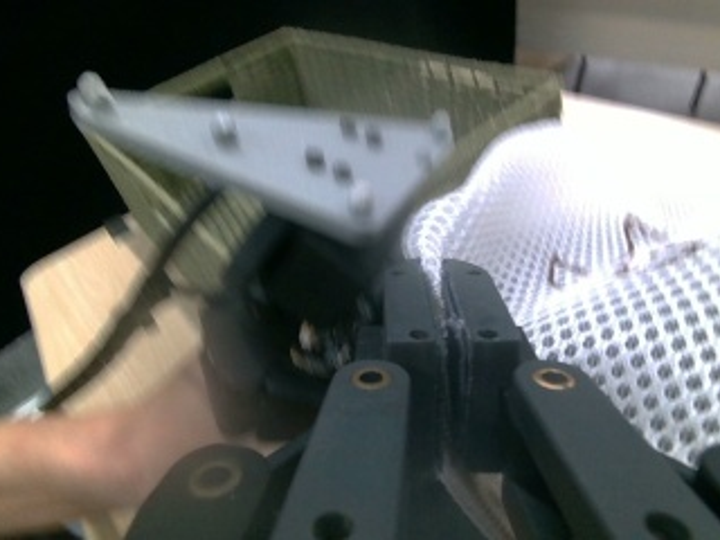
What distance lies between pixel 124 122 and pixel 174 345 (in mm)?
325

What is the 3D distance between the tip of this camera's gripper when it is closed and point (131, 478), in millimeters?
134

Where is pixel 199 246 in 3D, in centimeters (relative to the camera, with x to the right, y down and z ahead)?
(-10.1, -1.5, 31.5)

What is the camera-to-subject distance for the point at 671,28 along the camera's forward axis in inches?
49.45

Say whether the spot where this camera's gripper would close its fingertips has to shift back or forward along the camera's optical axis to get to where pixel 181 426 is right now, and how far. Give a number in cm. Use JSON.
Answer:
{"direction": "forward", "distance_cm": 5.8}

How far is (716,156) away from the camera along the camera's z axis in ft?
1.338

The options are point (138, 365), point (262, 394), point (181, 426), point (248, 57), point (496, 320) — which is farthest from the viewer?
point (248, 57)

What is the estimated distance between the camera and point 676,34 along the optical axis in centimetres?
125.7

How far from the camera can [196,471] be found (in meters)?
0.057

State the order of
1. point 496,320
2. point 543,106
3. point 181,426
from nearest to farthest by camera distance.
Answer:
1. point 496,320
2. point 181,426
3. point 543,106

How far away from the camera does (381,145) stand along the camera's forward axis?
0.126 metres

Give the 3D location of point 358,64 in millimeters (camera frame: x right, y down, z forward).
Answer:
(-1, -208, 492)

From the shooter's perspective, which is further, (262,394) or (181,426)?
(181,426)

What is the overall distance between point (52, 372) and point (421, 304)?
436mm

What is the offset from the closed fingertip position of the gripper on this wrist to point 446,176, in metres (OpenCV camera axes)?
(0.038, -0.064, 0.186)

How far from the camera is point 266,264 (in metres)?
0.128

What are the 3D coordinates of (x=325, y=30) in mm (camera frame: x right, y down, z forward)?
(-79, -550, 1125)

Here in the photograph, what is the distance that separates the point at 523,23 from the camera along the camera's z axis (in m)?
1.559

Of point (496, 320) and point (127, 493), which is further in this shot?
point (127, 493)

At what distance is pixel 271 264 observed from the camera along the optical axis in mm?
127

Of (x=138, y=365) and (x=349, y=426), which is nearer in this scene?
(x=349, y=426)

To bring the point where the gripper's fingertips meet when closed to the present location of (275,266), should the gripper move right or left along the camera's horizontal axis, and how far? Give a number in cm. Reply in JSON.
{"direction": "left", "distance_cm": 3.7}

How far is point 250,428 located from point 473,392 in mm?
85

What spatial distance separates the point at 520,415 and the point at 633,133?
491mm

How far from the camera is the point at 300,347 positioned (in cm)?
13.9

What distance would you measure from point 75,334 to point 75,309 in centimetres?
3.9

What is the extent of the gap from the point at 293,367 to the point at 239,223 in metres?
0.399
